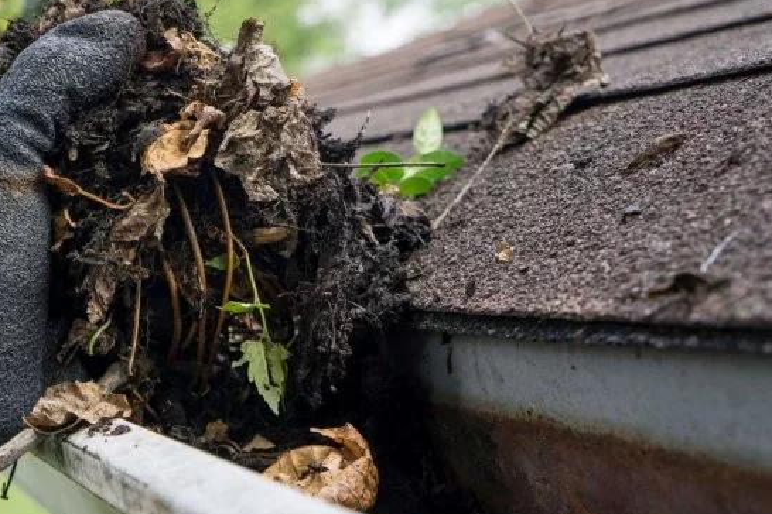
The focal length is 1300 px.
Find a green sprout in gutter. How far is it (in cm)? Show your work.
Position in the image: (423, 160)
Edge pixels: (371, 181), (443, 146)
Apparent size = √((443 - 371)² + (181 - 146)²) = 80 px
Physical size ≈ 3.0 cm
Depth = focal length · physical size / apparent size = 1300 · 3.0 / 80 = 48.8 cm
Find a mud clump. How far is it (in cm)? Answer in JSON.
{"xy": [212, 233], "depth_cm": 41.0}
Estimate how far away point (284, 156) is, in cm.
40.1
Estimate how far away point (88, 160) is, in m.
0.42
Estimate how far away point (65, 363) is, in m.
0.42
